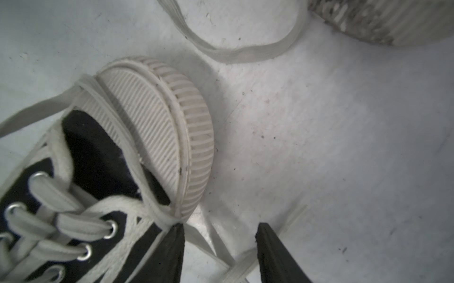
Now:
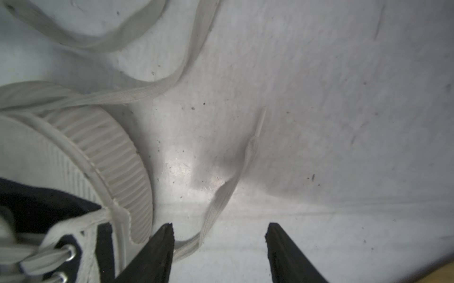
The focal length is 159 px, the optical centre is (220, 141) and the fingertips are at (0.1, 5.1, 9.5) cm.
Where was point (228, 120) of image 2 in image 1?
[289, 161]
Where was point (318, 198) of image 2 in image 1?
[342, 274]
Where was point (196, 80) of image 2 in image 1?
[277, 116]
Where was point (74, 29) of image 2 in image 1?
[197, 32]
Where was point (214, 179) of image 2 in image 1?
[250, 208]
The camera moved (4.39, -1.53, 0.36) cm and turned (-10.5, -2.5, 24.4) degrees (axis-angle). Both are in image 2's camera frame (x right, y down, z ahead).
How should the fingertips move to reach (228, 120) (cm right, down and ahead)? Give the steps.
Match in image 1: (289, 161)
Lens distortion: small
Corrected for the turn = (289, 161) rotated by (10.5, 2.5, -24.4) degrees = (294, 100)
Shift in x = 294 - 228 = 66 px
Pixels from centre = 294 - 220 = 74 px
Depth = (focal length * move right - pixels from centre * move ahead) / shift = (159 * 4.39 - 74 * 0.36) / 66 = (698.01 - 26.64) / 66 = 671.37 / 66 = 10.2 cm
Right of the camera = (x - centre x) * depth / focal length = (228 - 220) * 10.2 / 159 = 0.5 cm
Down from the camera = (y - centre y) * depth / focal length = (120 - 141) * 10.2 / 159 = -1.3 cm
Offset = (right, down, depth) - fingertips = (0.5, -1.3, 10.2) - (0.1, 5.1, 9.5) = (0.4, -6.4, 0.7) cm
Would closing now pinch that exact spot? no
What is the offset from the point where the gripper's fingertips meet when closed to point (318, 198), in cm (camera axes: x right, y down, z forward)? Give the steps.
Match in image 1: (342, 274)
Lens distortion: small
Corrected for the turn = (342, 274) rotated by (10.5, 2.5, -24.4) degrees = (377, 179)
Shift in x = 377 - 318 = 59 px
Pixels from centre = 377 - 220 = 157 px
Depth = (focal length * move right - pixels from centre * move ahead) / shift = (159 * 4.39 - 157 * 0.36) / 59 = (698.01 - 56.52) / 59 = 641.49 / 59 = 10.9 cm
Right of the camera ~ 6.7 cm
Down from the camera ~ 3.7 cm
Offset = (right, down, depth) - fingertips = (6.7, 3.7, 10.9) - (0.1, 5.1, 9.5) = (6.6, -1.4, 1.4) cm
Would closing now pinch that exact spot? no
